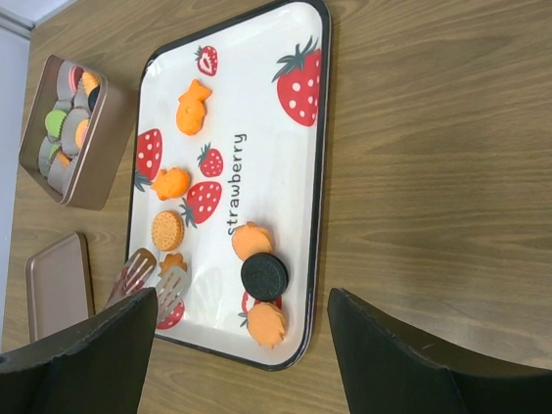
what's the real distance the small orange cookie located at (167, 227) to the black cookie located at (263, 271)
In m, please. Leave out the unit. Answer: 0.150
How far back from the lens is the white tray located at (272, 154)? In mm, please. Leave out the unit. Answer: 378
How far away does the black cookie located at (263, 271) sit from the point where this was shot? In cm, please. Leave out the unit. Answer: 35.0
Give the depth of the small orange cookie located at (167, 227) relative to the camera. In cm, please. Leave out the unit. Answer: 44.7
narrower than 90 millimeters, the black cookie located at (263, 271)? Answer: yep
